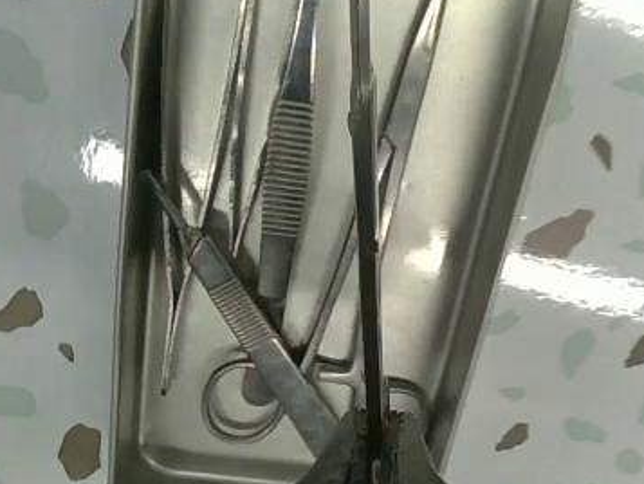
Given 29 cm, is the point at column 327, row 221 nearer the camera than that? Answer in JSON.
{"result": true}
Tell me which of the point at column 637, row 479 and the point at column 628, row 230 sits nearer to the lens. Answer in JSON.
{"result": "point at column 628, row 230"}
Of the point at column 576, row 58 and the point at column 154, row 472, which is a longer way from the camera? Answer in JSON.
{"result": "point at column 154, row 472"}
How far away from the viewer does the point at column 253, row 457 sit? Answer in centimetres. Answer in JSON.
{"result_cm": 21.6}
